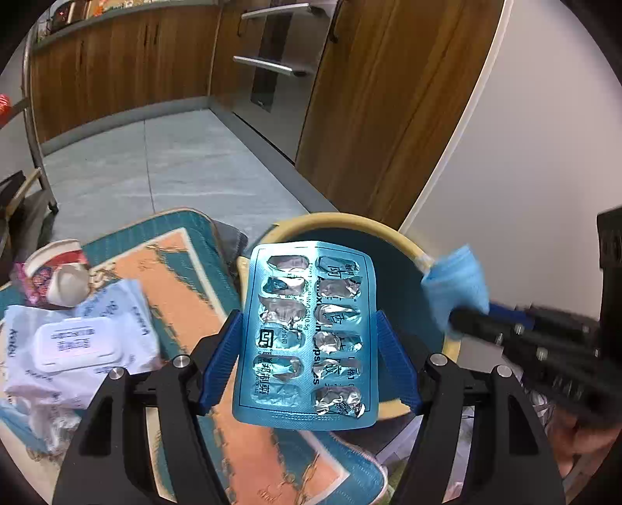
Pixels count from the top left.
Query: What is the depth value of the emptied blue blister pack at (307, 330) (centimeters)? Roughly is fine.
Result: 11cm.
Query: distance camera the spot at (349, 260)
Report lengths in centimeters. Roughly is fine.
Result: 13cm.
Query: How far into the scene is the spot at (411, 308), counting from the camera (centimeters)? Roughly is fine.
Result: 33cm.
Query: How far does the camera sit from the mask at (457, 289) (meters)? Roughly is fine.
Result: 0.13m.
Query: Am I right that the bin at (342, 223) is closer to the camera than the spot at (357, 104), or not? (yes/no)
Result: Yes.
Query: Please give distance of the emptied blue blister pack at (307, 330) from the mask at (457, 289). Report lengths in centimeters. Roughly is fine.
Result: 10cm.
